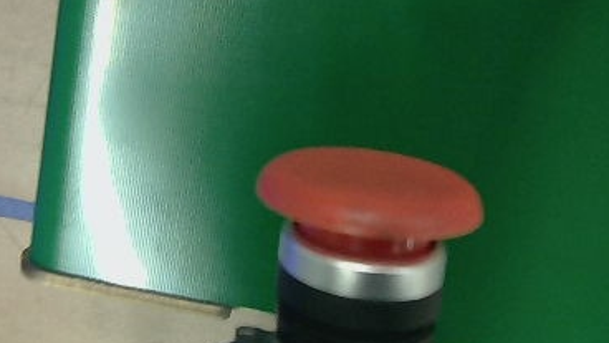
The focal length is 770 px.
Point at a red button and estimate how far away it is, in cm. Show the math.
Pixel: (361, 193)
Endpoints: (259, 180), (482, 212)
Apparent span = √((482 - 259)² + (212 - 180)²) = 225 px
True span ≈ 4.3 cm
Depth = focal length × true span / apparent span = 770 × 4.3 / 225 = 14.7 cm
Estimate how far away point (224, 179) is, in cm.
27.5
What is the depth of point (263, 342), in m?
0.150
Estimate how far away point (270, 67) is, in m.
0.266
